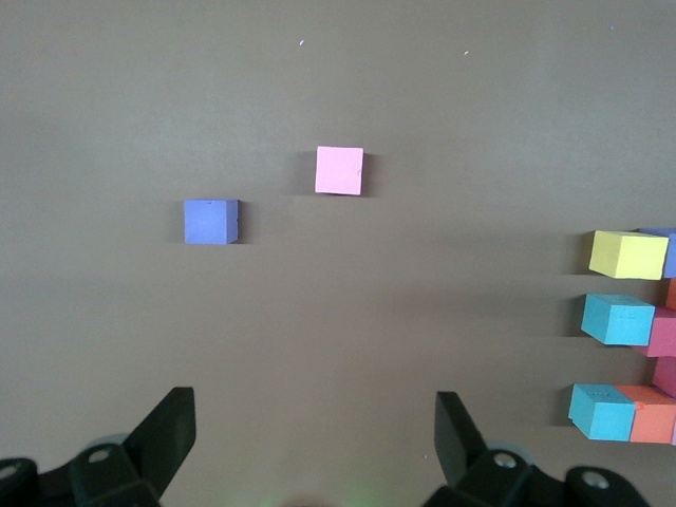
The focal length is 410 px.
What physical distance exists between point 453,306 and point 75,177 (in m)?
0.599

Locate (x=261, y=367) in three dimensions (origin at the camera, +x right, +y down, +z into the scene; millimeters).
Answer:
(-128, 174, 653)

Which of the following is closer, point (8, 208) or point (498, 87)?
point (498, 87)

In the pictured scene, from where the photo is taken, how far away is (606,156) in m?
0.583

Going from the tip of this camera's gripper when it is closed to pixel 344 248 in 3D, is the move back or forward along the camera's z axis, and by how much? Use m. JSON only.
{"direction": "forward", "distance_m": 0.451}

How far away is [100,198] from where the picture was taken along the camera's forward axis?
1.991 feet

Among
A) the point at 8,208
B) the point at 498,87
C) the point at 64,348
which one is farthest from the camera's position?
the point at 64,348

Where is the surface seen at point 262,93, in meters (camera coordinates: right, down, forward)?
(-0.111, -0.232, 0.576)

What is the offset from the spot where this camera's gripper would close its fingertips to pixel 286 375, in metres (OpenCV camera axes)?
(-0.077, 0.126, 0.491)

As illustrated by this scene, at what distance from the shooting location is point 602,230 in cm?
60.3

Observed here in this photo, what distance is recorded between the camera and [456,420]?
4.96 inches

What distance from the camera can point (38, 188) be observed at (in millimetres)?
606

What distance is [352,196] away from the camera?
600mm

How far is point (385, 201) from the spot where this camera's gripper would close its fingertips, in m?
0.466

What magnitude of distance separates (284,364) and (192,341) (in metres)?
0.150

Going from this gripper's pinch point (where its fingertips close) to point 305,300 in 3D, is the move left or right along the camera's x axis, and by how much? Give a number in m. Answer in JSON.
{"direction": "left", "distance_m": 0.044}

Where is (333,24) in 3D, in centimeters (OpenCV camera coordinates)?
(-1.1, -32.0, 55.7)

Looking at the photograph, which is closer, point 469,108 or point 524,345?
point 469,108

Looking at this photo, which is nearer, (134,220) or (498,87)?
(498,87)

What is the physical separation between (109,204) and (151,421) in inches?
22.84

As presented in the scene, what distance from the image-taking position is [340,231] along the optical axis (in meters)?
0.610

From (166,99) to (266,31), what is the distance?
6.75 inches

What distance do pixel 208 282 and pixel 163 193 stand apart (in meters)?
0.148

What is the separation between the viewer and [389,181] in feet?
1.952

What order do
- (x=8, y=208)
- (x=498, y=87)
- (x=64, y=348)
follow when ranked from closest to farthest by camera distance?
(x=498, y=87) → (x=8, y=208) → (x=64, y=348)

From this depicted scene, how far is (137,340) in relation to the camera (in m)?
0.648

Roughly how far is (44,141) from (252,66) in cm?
32.5
